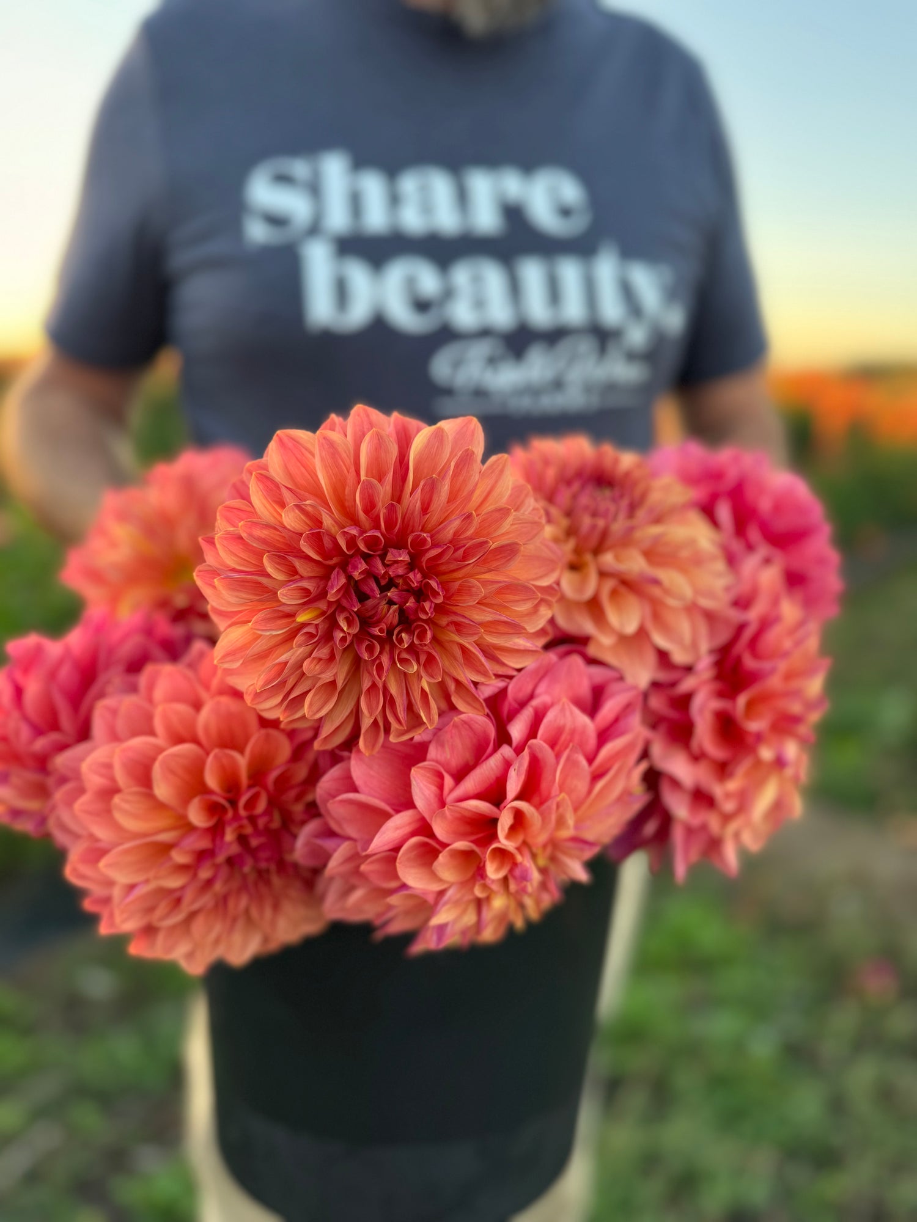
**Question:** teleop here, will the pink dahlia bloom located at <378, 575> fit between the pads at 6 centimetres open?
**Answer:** no

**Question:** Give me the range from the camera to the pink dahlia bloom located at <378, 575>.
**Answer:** 0.593 metres

